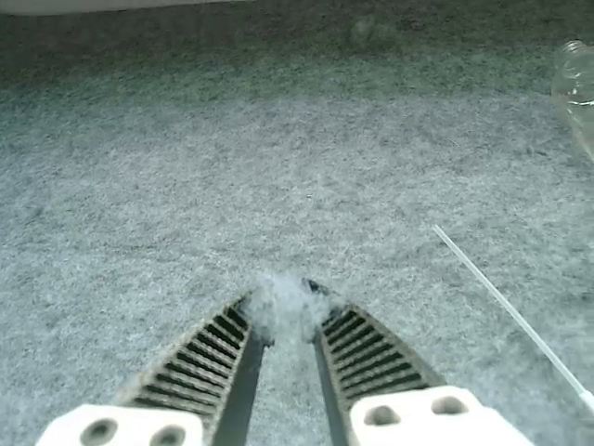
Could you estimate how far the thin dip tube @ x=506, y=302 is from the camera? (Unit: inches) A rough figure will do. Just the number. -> 7
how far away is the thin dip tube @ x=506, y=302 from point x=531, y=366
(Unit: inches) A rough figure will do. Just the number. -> 1
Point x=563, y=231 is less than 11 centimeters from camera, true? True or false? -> false
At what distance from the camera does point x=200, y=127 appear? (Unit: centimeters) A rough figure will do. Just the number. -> 31
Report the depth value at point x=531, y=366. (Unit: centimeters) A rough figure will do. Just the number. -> 18
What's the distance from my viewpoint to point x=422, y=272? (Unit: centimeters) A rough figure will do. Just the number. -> 21
